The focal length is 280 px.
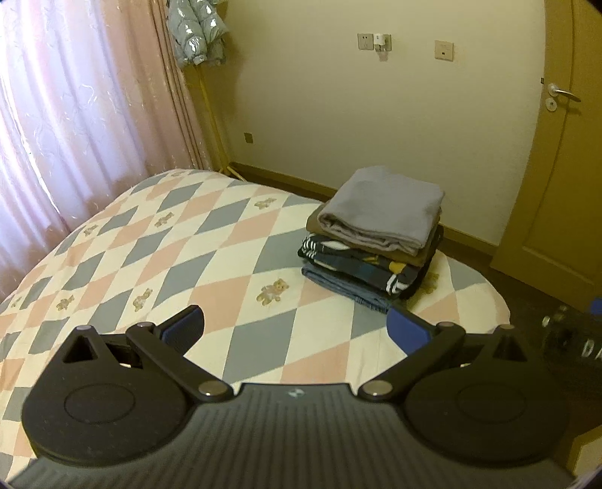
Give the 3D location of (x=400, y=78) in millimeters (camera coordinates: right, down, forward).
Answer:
(501, -788, 1128)

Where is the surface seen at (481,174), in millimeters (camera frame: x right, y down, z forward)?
(913, -334, 1142)

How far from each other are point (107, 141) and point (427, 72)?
1.833 metres

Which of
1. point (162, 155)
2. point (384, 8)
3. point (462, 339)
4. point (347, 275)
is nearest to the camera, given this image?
point (462, 339)

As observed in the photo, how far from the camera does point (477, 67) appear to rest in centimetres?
84.9

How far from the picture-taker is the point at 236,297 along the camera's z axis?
0.618m

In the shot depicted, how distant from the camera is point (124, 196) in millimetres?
1114

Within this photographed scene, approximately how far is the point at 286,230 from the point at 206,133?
160.7 centimetres

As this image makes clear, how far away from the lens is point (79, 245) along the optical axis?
2.923 feet

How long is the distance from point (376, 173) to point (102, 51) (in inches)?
68.77

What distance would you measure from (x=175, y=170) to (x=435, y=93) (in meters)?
1.305

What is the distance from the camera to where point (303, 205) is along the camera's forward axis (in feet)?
2.849

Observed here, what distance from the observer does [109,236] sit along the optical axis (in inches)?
35.90

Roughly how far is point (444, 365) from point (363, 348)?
482mm

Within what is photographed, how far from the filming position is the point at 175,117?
165.4 centimetres

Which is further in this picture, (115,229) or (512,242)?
(512,242)

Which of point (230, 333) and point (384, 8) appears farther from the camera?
point (384, 8)

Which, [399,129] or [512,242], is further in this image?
[399,129]

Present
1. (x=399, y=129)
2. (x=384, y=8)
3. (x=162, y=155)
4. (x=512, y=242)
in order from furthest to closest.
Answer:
(x=162, y=155) → (x=399, y=129) → (x=512, y=242) → (x=384, y=8)

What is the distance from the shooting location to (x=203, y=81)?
5.593 ft

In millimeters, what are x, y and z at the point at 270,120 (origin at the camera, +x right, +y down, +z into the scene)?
(-185, -845, 1834)

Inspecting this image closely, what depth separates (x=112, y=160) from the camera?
147.4 centimetres

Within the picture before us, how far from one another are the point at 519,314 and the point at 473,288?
0.830 m
